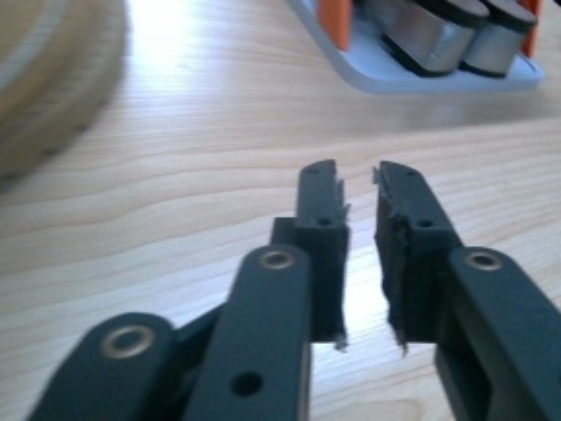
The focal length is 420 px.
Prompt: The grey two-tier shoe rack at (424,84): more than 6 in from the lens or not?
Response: yep

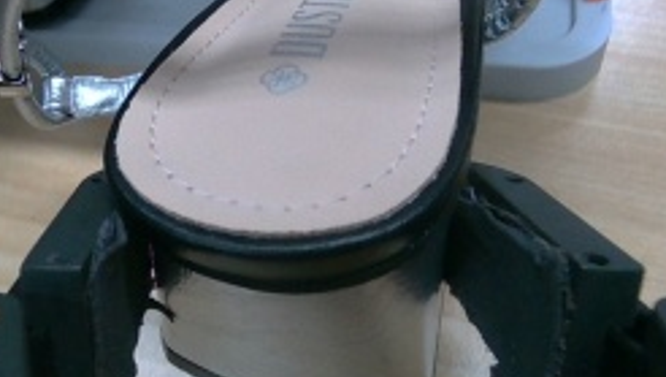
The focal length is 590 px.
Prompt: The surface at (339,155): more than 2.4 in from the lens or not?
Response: yep

